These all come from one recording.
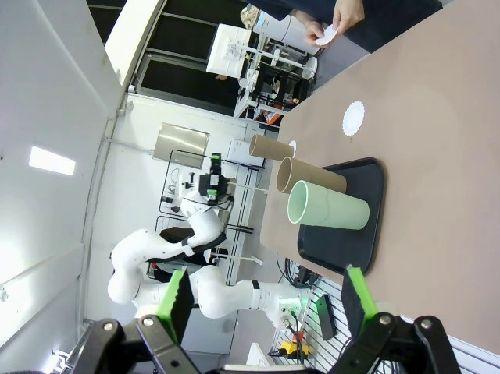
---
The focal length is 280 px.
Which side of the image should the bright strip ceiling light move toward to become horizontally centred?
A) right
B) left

A

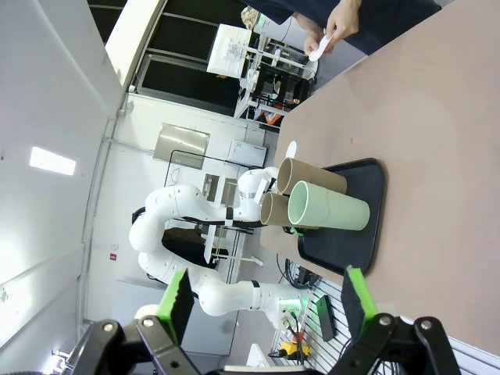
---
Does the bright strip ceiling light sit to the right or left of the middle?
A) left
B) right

A

